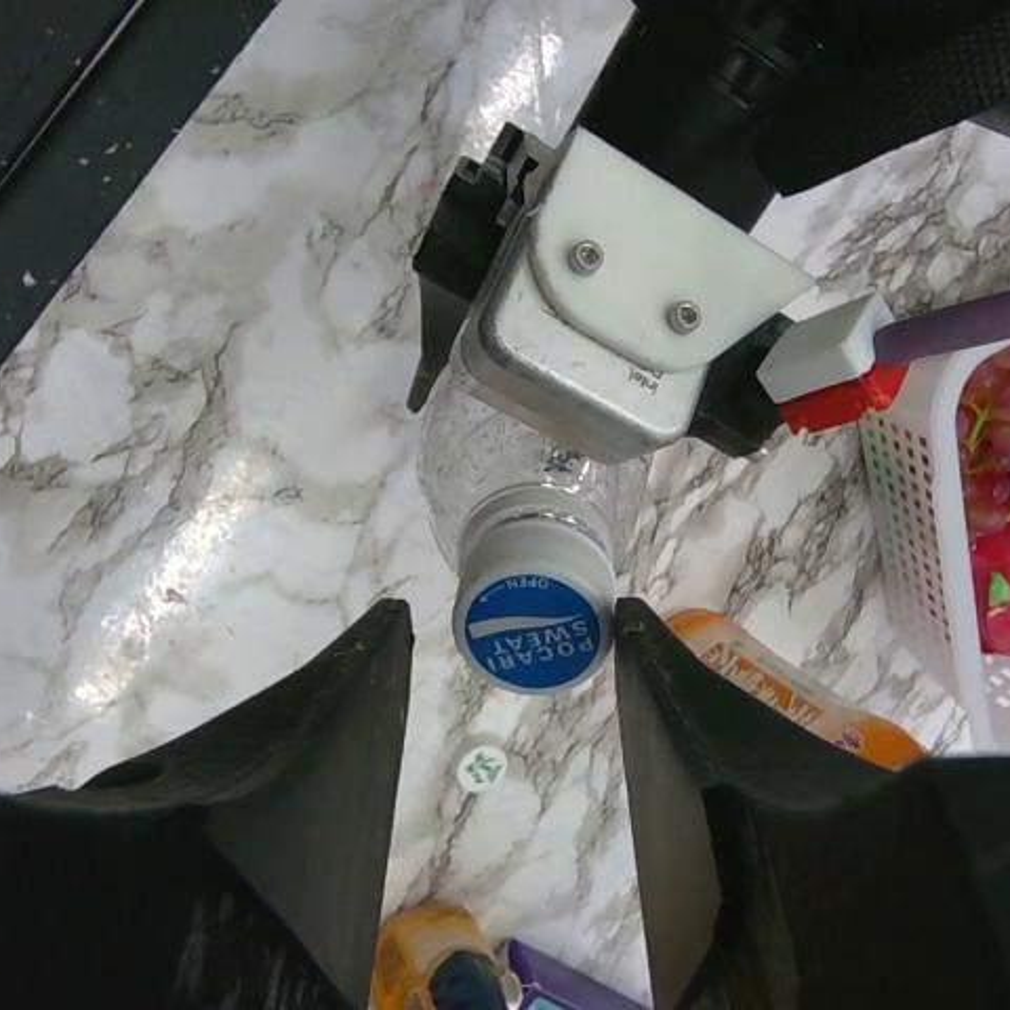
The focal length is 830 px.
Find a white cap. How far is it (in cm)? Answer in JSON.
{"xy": [535, 598], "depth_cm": 14.6}
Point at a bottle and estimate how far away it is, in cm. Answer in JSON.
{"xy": [531, 516], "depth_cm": 15.7}
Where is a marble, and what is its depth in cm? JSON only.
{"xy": [175, 495], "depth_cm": 36.6}
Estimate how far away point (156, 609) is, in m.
0.38
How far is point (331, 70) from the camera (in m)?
0.35
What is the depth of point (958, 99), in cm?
13.9
